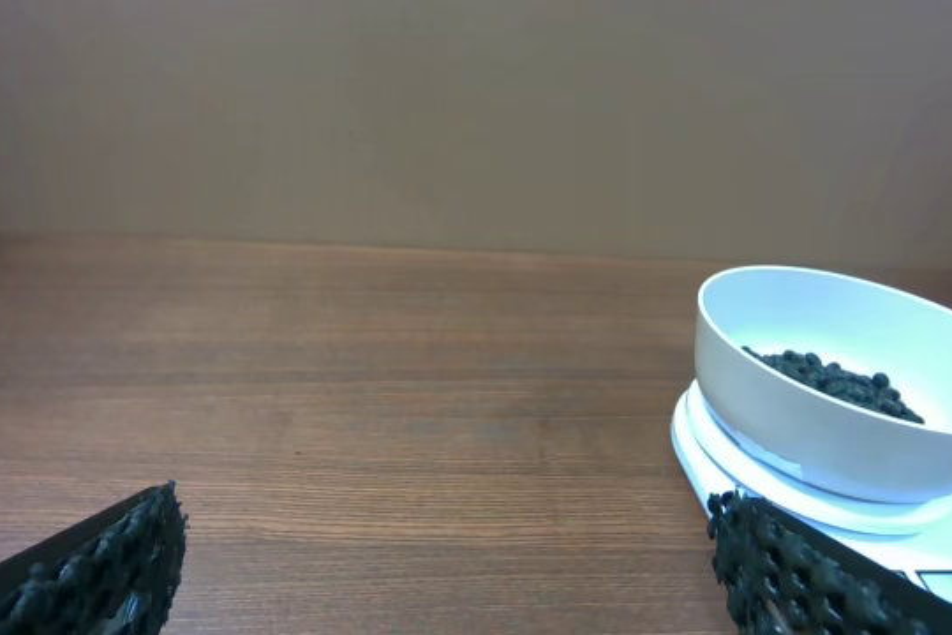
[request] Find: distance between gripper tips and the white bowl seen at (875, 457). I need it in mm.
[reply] The white bowl is located 237 mm from the end effector's fingertips.
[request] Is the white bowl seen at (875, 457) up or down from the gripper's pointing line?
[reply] To aim directly at the white bowl seen at (875, 457), the end effector must shift, in its own frame, down.
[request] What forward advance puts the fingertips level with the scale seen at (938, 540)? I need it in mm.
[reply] Only counting the approach direction, the scale is forward of the fingertip plane by 135 mm.
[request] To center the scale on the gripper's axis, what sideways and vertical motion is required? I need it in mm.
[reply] The gripper is lined up with the scale once it moves 237 mm right and 151 mm down.
